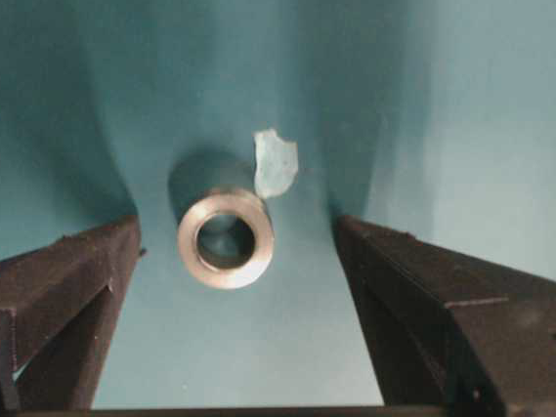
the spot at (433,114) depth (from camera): 0.165 m.
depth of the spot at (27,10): 0.153 m.
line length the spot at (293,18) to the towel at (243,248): No towel in view.
